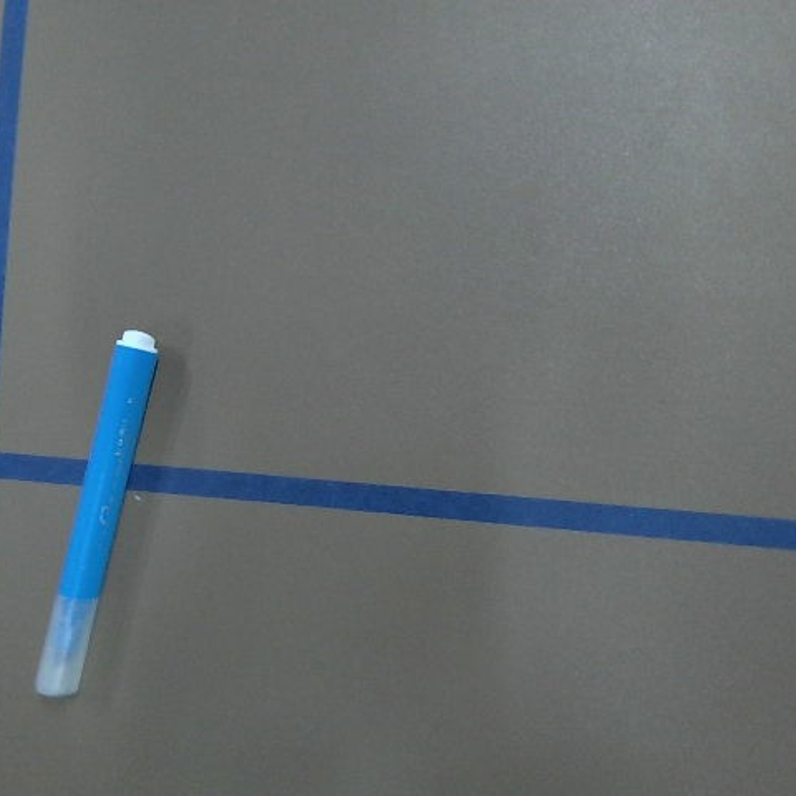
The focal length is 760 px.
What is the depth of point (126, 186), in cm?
29.1
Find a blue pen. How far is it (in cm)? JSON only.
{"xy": [135, 360], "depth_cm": 27.4}
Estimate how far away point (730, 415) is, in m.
0.26
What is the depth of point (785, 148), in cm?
26.2
